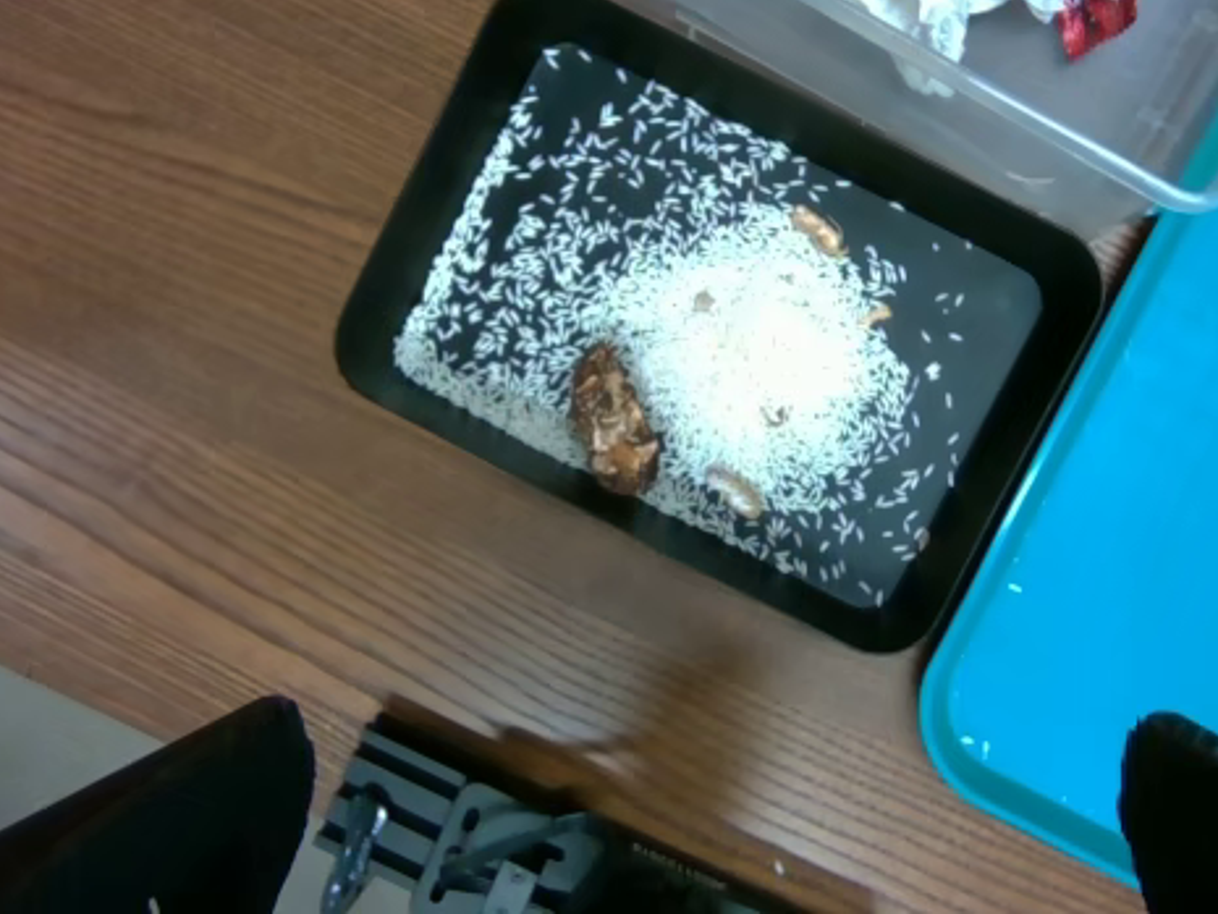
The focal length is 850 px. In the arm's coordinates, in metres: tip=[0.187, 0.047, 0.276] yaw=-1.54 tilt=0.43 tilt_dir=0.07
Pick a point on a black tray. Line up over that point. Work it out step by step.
Black tray: at (1030, 281)
Where the gripper would land: (729, 506)
Offset right in the image ≈ 0.130 m
Offset up in the image ≈ 0.100 m
Image right, in the arm's axes = (cos(yaw), sin(yaw)) = (cos(-1.54), sin(-1.54)) = (0.031, -1.000)
Image up, in the arm's axes = (-sin(yaw), cos(yaw)) = (1.000, 0.031)
Move = offset right × image right + offset up × image up = 0.130 × (0.031, -1.000) + 0.100 × (1.000, 0.031) = (0.104, -0.127) m
New position = tip + move = (0.187, 0.047) + (0.104, -0.127) = (0.291, -0.080) m
Length of the move = √(0.104² + (-0.127)²) = 0.164 m
Already lined up (within 0.02 m)? 0.164 ≥ 0.02, so no
